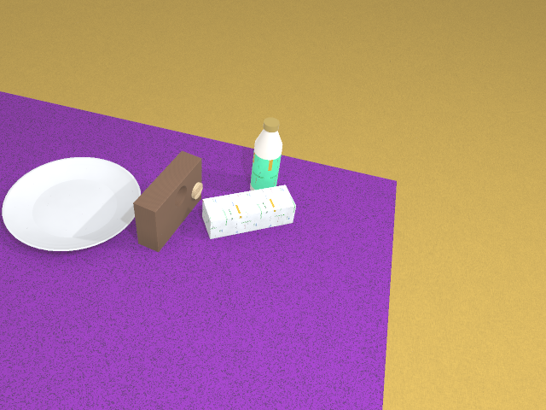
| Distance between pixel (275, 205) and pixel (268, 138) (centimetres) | 13 |
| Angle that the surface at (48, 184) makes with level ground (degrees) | 17 |
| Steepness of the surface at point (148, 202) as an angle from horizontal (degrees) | 0 |
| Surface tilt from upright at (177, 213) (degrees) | 0 |
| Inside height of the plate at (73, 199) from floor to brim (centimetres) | 2 |
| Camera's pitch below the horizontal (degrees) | 46 |
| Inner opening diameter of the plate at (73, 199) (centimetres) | 24 |
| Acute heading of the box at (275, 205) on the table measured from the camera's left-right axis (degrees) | 20 |
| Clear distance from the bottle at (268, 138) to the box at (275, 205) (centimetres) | 2 |
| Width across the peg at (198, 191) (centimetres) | 3 |
